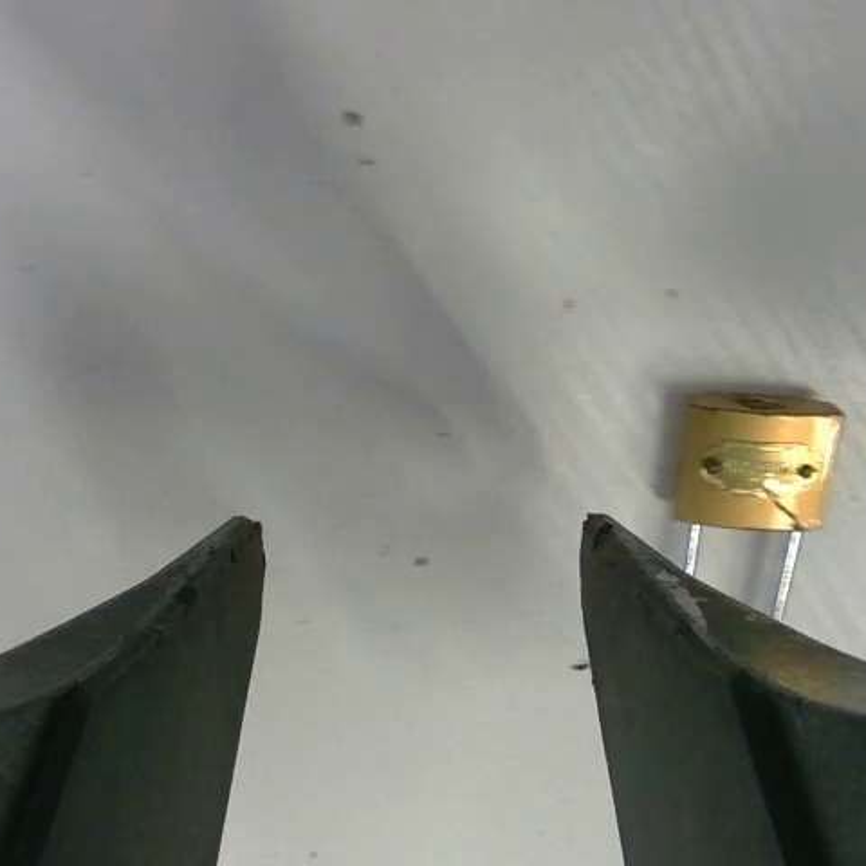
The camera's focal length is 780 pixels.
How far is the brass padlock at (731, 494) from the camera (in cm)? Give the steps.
Actual size ~ 3.0 cm
Endpoints: (677, 483), (823, 514)
Apparent size = sqrt((823 - 677)**2 + (514 - 483)**2) = 149 px
Distance = focal length * actual size / apparent size = 780 * 3.0 / 149 = 15.7 cm
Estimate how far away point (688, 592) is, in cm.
10.5
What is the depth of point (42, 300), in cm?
16.8
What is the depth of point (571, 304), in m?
0.158
